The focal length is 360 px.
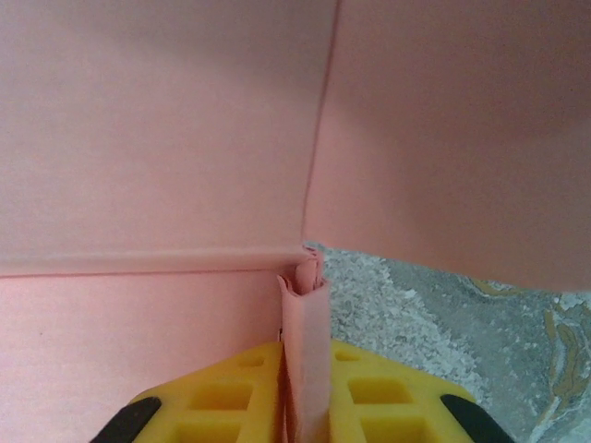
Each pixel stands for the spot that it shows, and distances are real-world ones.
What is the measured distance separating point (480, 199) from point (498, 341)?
1.74 inches

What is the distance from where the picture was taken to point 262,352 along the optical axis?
0.275ft

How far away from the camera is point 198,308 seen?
0.323ft

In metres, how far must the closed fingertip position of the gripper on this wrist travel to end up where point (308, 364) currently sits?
0.032

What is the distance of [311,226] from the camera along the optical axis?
10.2 centimetres

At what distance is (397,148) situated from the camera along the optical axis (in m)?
0.101

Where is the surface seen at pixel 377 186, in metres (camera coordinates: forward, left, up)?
(0.101, -0.023, 0.010)

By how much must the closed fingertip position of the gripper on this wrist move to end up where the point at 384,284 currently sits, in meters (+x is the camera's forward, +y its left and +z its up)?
(0.010, -0.024, 0.017)

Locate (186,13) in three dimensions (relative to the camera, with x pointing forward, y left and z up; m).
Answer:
(0.097, 0.030, 0.056)

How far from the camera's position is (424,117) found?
0.331 ft

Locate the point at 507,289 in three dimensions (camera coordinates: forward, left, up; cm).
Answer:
(10.9, -6.4, -2.0)

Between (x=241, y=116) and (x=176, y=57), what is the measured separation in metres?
0.024

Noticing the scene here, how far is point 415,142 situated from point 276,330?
6.5 cm

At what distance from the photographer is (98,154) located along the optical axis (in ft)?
0.319

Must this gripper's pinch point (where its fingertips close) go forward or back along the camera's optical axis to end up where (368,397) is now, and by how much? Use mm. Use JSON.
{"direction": "back", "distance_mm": 21}

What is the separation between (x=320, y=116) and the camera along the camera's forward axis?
0.332 ft

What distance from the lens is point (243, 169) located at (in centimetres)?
9.9

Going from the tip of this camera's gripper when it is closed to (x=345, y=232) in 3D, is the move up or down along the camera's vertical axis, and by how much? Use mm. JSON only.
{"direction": "up", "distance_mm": 33}

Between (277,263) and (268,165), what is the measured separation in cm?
2.7

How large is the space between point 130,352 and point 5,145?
66mm

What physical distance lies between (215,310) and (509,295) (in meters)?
0.087

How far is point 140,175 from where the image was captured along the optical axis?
0.321ft
